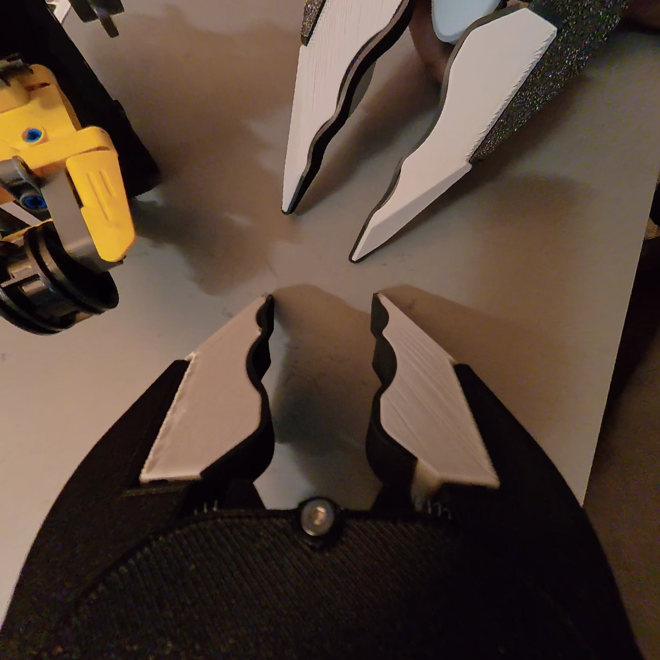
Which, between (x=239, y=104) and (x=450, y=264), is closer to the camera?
(x=450, y=264)

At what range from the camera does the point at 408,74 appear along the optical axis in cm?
18.8

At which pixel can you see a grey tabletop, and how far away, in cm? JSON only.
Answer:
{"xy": [486, 282], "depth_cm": 15.8}

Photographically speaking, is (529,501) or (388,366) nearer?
(529,501)

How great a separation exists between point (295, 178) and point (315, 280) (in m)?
0.049

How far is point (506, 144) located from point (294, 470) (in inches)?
8.47

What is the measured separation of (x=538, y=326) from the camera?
15.3cm

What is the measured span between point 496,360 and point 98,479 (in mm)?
158

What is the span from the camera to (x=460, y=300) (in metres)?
0.156

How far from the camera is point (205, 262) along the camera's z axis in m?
0.159

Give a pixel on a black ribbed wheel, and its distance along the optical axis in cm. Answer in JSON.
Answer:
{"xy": [46, 286], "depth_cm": 8.3}

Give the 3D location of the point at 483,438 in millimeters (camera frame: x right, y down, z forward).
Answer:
(36, 25, 71)

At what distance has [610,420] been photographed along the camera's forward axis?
14.3 cm

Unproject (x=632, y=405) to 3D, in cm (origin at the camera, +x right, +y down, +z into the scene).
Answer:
(13.7, 3.4, 13.8)

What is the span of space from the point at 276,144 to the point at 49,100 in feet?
0.353

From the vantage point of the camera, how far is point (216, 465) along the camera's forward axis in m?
0.064

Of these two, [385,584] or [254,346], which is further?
[254,346]

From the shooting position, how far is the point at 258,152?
0.573ft

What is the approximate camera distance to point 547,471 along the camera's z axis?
65 millimetres
